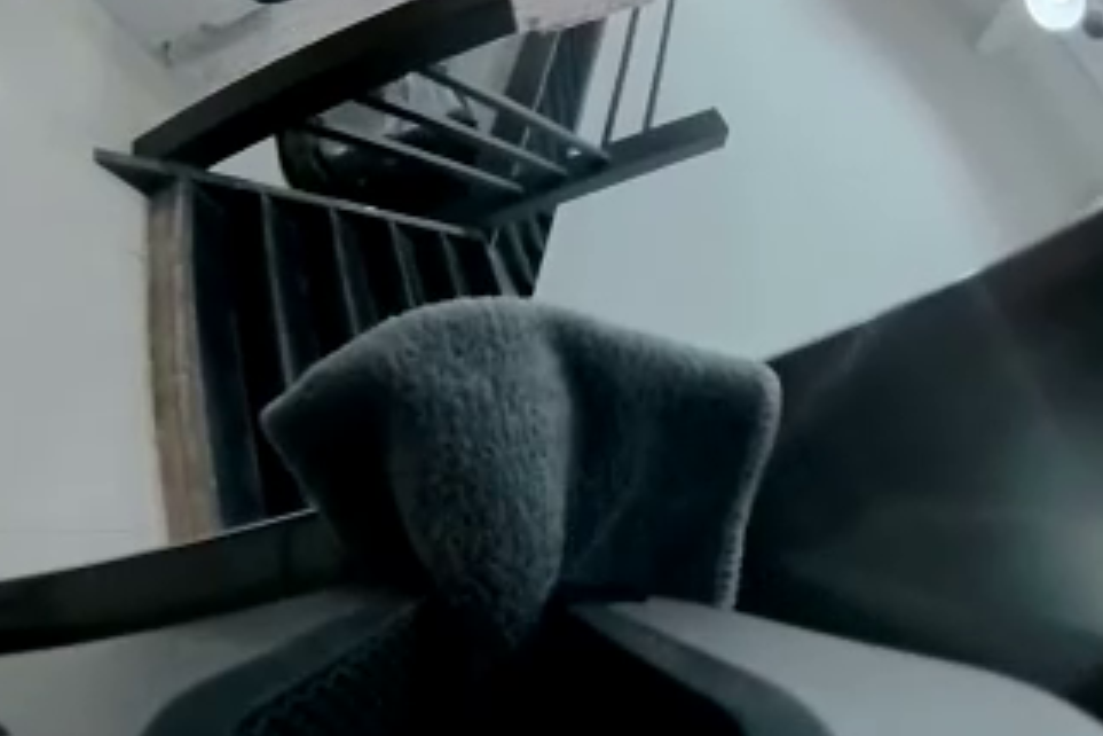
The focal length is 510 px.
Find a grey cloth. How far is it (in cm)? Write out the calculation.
Position in the image: (496, 452)
Opposite edges: (470, 624), (548, 307)
Apparent size = sqrt((548 - 470)**2 + (624 - 307)**2) = 326 px
Real size ~ 6.9 cm
Depth = focal length * real size / apparent size = 510 * 6.9 / 326 = 10.8 cm
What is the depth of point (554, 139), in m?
2.130
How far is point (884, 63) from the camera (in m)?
3.348
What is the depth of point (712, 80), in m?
3.577
